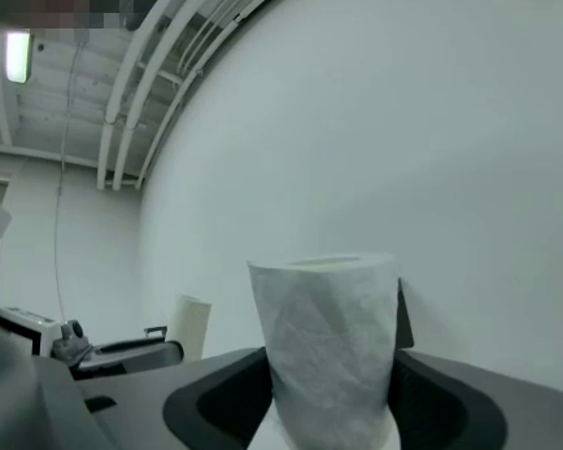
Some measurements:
the depth at the full white toilet paper roll at 327,358? A rough figure will do. Say it as you would aloud. Seven centimetres
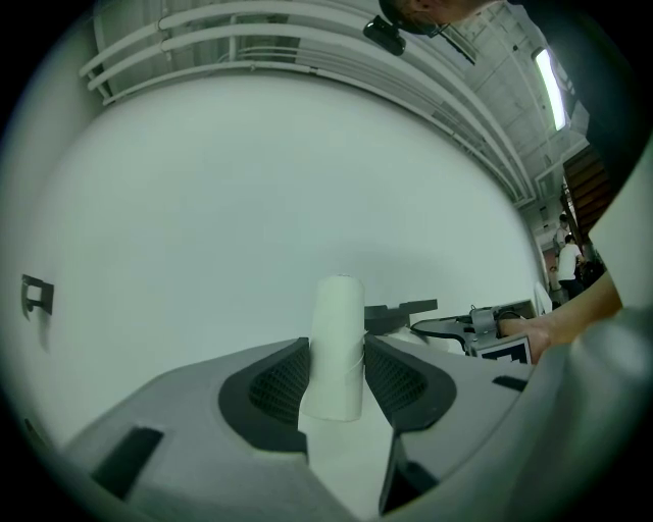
the depth at the spot at pixel 213,206? A rough figure will do. Say it as you would aloud. Twenty-eight centimetres
